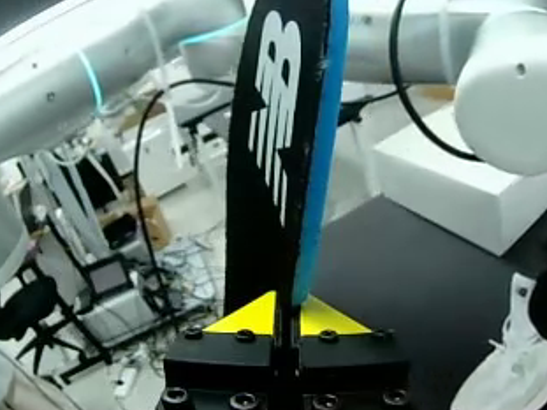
- camera proximity the surface at (x=394, y=171) vs the surface at (x=143, y=141): the surface at (x=394, y=171)
- camera range gap the surface at (x=343, y=266) over the surface at (x=521, y=189): 0.21 m
- closest between the surface at (x=226, y=124) and the surface at (x=6, y=16): the surface at (x=226, y=124)
- depth of the surface at (x=166, y=233): 2.96 m
